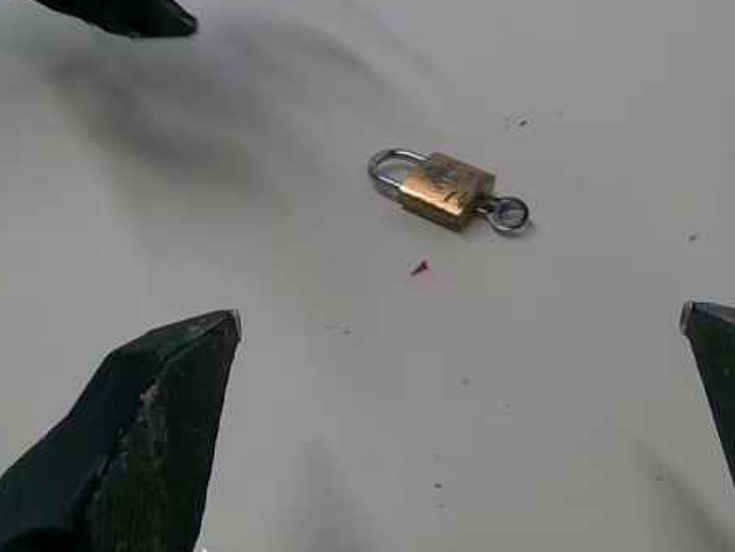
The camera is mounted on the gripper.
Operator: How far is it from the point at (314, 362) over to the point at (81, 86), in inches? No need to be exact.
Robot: 7in
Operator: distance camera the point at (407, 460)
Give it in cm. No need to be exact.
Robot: 15cm
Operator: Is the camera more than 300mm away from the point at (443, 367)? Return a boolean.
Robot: false
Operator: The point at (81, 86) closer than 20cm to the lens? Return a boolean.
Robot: false
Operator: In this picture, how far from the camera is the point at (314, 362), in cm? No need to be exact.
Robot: 17cm
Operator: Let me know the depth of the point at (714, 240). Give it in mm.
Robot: 184mm
